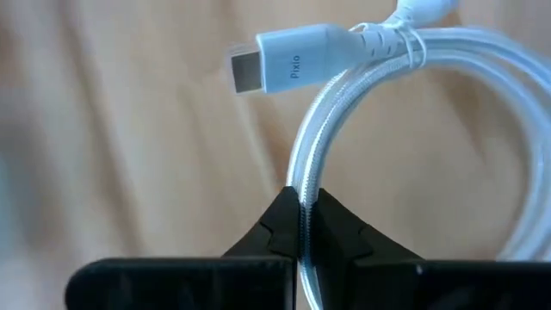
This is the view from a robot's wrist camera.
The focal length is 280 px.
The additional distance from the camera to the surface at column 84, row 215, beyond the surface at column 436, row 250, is 2.4cm.
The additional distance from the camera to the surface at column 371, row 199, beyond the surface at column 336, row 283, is 7.9cm.
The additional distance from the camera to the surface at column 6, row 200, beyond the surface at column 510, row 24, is 3.0cm.
